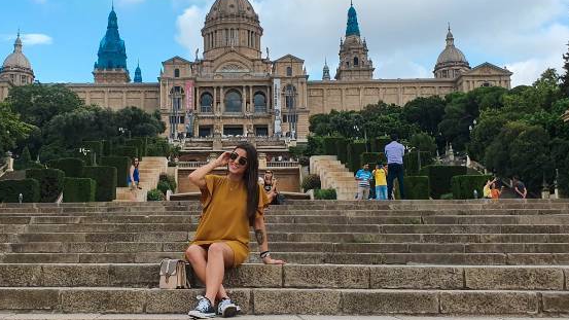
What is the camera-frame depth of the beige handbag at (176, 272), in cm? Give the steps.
Opposite edges: (158, 284), (190, 284)
Real size across the view ≈ 30.0 cm
Size in pixels = 190 - 158 = 32 px
Focal length ≈ 660 px
Depth = focal length × real size / size in pixels = 660 × 30.0 / 32 = 618.8 cm
